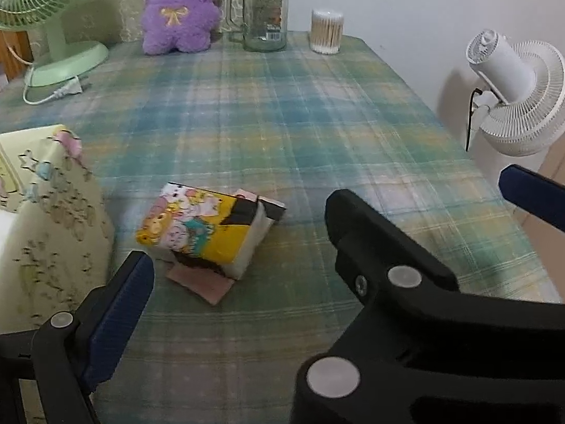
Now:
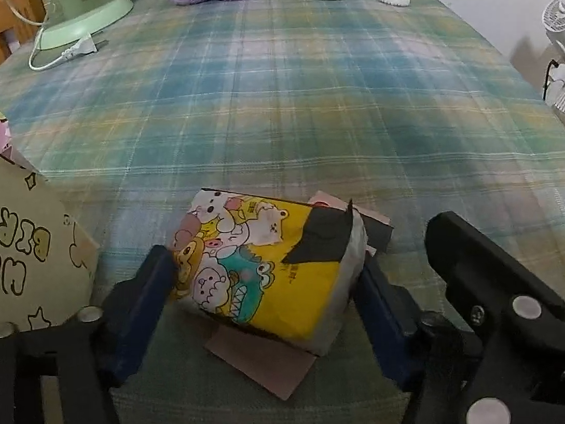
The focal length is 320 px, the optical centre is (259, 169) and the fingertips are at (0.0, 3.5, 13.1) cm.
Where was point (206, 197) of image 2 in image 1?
[172, 188]
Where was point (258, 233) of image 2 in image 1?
[205, 210]
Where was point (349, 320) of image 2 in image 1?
[257, 260]
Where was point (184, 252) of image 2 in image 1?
[158, 217]
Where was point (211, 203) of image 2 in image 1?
[176, 191]
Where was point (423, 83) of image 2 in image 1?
[329, 118]
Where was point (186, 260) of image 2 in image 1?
[159, 222]
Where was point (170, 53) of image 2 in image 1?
[142, 97]
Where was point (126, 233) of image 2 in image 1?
[118, 217]
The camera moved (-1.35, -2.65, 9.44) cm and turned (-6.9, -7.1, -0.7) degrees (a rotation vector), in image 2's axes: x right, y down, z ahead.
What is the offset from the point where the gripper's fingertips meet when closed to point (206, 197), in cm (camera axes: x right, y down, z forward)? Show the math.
Match in image 1: (172, 188)
Lens distortion: small
With the camera's turn undone = (172, 188) rotated by (6.9, 7.1, 0.7) degrees = (213, 149)
Shift in y = 149 - 197 = -48 px
Pixels from centre = 149 - 169 = -20 px
Depth = (focal length · move down - pixels from centre · move ahead) / shift = (320 · (-2.65) - (-20) · 9.44) / (-48) = (-848 - (-188.8)) / (-48) = -659.2 / (-48) = 13.7 cm
Right of the camera = (x - centre x) · depth / focal length = (206 - 259) · 13.7 / 320 = -2.3 cm
Down from the camera = (y - centre y) · depth / focal length = (197 - 169) · 13.7 / 320 = 1.2 cm
Offset = (right, down, depth) - fingertips = (-2.3, 1.2, 13.7) - (0.0, 3.5, 13.1) = (-2.3, -2.3, 0.6) cm
Is that point where the fingertips would close? no
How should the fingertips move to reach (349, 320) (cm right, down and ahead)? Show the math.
Match in image 1: (257, 260)
Lens distortion: too large to triangulate
Estimated depth ≈ 11.9 cm
Right of the camera ≈ 3.8 cm
Down from the camera ≈ 6.3 cm
Offset = (right, down, depth) - fingertips = (3.8, 6.3, 11.9) - (0.0, 3.5, 13.1) = (3.8, 2.8, -1.2) cm
Is that point where the fingertips would close? no
